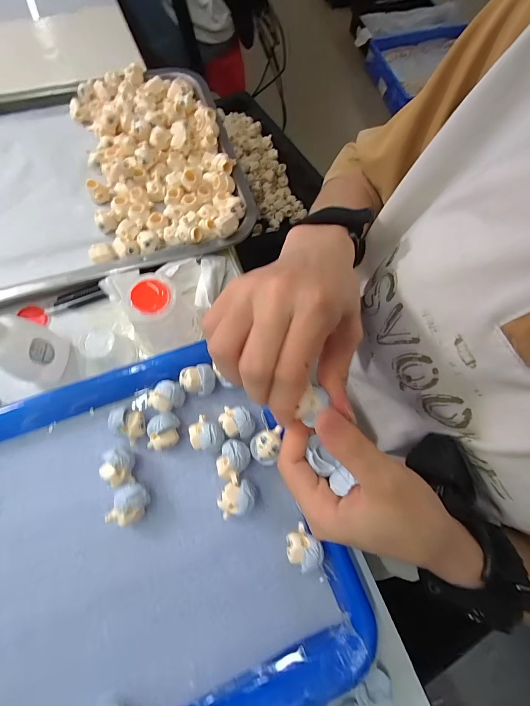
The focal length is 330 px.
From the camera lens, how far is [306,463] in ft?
0.641

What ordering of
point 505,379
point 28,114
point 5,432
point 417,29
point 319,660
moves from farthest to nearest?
point 417,29 > point 28,114 > point 5,432 > point 319,660 > point 505,379

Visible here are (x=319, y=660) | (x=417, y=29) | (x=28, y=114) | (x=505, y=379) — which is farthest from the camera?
(x=417, y=29)

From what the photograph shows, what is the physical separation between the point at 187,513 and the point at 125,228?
0.858 ft

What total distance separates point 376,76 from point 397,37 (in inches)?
9.06

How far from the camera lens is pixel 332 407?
0.587 ft

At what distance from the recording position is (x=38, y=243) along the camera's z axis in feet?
1.078

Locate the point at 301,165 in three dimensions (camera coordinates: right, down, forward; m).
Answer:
(0.072, -0.370, 0.648)

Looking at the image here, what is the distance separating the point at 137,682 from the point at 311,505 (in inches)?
6.80

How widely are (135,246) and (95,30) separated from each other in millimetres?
392

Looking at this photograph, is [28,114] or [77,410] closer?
[77,410]

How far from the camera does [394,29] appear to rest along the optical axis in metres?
1.483

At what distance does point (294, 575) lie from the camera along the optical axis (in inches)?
9.46

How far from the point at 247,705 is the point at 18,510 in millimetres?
204

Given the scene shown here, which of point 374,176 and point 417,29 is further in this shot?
point 417,29

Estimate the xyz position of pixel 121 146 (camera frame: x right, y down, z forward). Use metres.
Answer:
(-0.146, -0.211, 0.338)

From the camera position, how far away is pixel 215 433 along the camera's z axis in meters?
0.251

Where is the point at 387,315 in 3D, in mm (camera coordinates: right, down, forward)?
(92, -29, 248)

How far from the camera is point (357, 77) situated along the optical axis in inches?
56.36

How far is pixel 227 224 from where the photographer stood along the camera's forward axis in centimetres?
30.6

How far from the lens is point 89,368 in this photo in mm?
301

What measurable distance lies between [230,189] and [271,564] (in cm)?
33.5

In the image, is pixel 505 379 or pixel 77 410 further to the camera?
pixel 77 410
